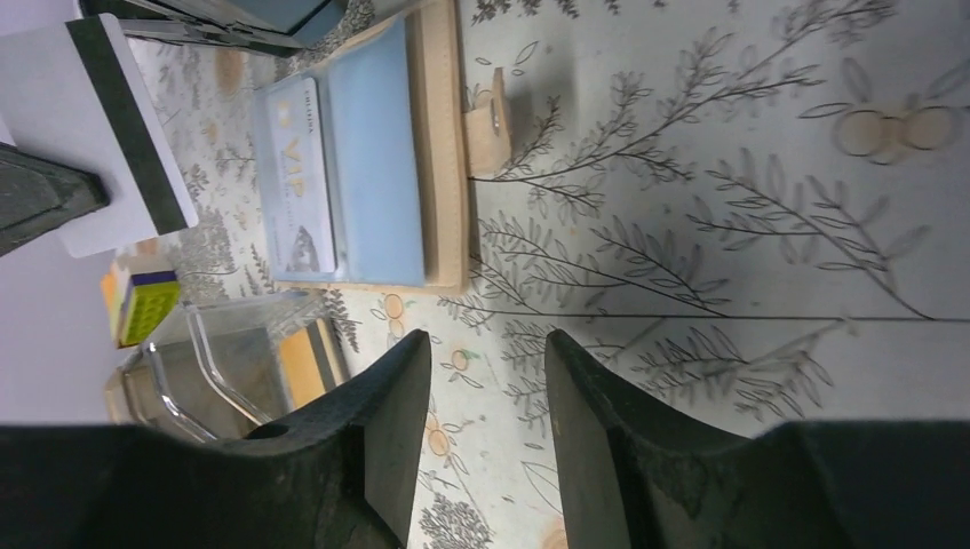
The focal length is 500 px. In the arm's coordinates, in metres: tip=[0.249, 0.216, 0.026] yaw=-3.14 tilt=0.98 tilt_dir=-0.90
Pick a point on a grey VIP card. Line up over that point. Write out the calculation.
Grey VIP card: pixel (300, 182)
Going straight down, the gripper lands at: (533, 326)
Gap right in the image: about -0.126 m
Gap up in the image: about 0.050 m
Image right, in the arm's axes = (cos(yaw), sin(yaw)) = (cos(-3.14), sin(-3.14)) = (-1.000, -0.002)
Image up, in the arm's axes = (-sin(yaw), cos(yaw)) = (0.002, -1.000)
Move = gap right * image right + gap up * image up = -0.126 * (-1.000, -0.002) + 0.050 * (0.002, -1.000) = (0.126, -0.050) m
Target = tip + move = (0.249, 0.216) + (0.126, -0.050) = (0.375, 0.166) m
Length of the move = sqrt(0.126^2 + (-0.050)^2) = 0.136 m
Lined up before moving (within 0.02 m)? 0.136 >= 0.02, so no
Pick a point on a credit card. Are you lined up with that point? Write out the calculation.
Credit card: pixel (114, 114)
Going straight down, the gripper lands at: (533, 326)
Gap right in the image: about -0.150 m
Gap up in the image: about 0.076 m
Image right, in the arm's axes = (cos(yaw), sin(yaw)) = (cos(-3.14), sin(-3.14)) = (-1.000, -0.002)
Image up, in the arm's axes = (-sin(yaw), cos(yaw)) = (0.002, -1.000)
Move = gap right * image right + gap up * image up = -0.150 * (-1.000, -0.002) + 0.076 * (0.002, -1.000) = (0.150, -0.076) m
Target = tip + move = (0.249, 0.216) + (0.150, -0.076) = (0.399, 0.140) m
Length of the move = sqrt(0.150^2 + (-0.076)^2) = 0.168 m
Lined up (within 0.02 m)? 0.168 >= 0.02, so no
